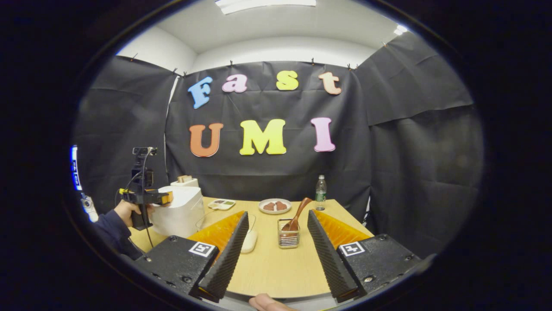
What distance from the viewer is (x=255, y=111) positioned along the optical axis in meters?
1.045

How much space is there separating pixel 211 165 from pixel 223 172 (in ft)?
0.376

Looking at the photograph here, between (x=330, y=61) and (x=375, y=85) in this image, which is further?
(x=330, y=61)

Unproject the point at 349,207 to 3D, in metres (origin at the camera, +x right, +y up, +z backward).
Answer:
(0.630, -0.494, -1.019)

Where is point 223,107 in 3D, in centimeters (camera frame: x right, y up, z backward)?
(-45.7, 48.0, -101.5)

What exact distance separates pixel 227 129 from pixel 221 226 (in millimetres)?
1037

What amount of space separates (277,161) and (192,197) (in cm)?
67.7

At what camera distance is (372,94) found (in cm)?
85.0

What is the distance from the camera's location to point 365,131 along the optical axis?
973 millimetres

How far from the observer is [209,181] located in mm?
996

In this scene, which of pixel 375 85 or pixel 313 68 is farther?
pixel 313 68

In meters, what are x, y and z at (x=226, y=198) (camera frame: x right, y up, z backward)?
(-0.409, -0.359, -1.005)

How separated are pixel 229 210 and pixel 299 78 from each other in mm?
1299

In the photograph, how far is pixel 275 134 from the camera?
3.401 feet

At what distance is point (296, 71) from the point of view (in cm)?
104.2

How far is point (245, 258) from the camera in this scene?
1.082 ft

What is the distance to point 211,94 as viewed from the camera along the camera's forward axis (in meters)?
0.981

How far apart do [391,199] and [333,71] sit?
1389 millimetres

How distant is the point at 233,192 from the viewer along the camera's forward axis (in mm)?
1010

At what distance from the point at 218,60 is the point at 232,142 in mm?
1015
